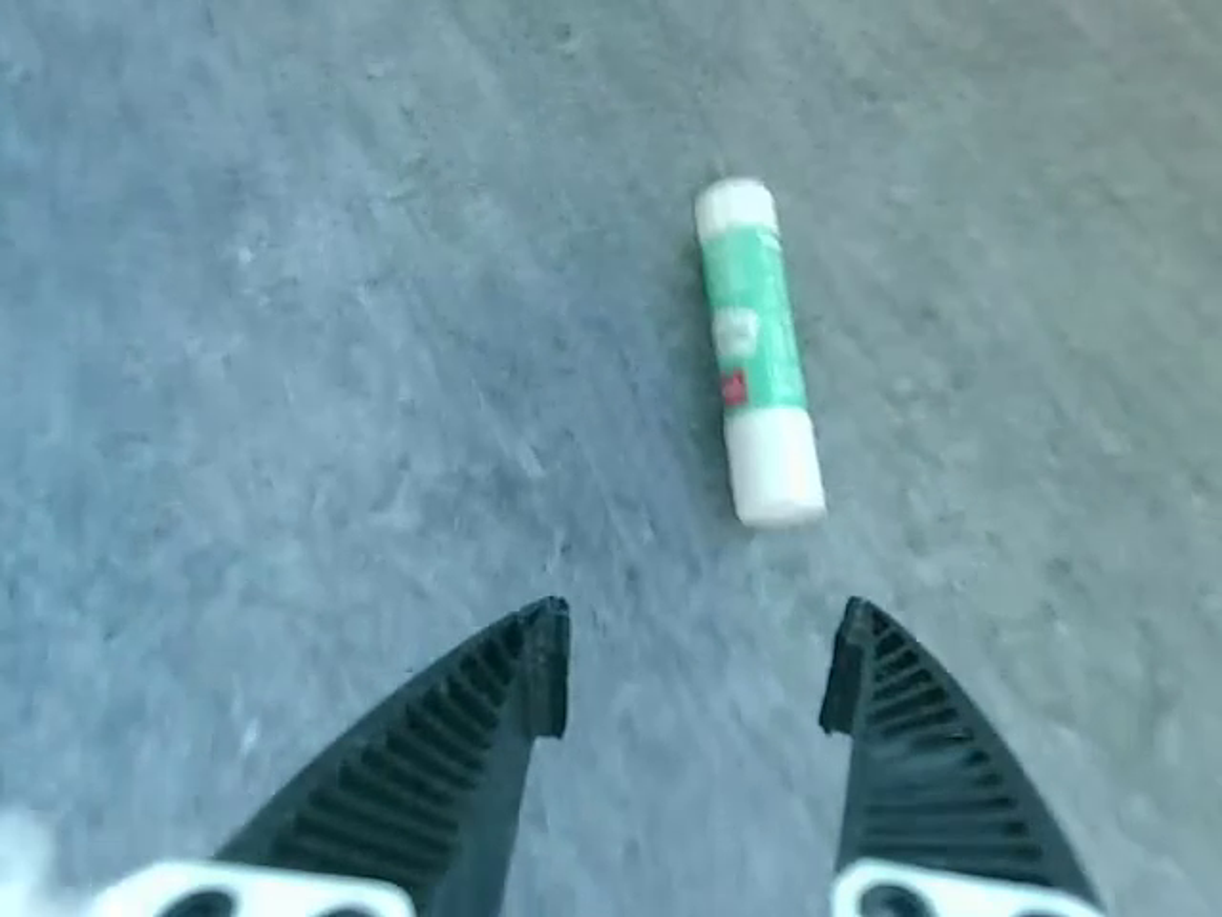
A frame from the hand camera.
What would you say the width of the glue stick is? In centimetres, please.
1.9
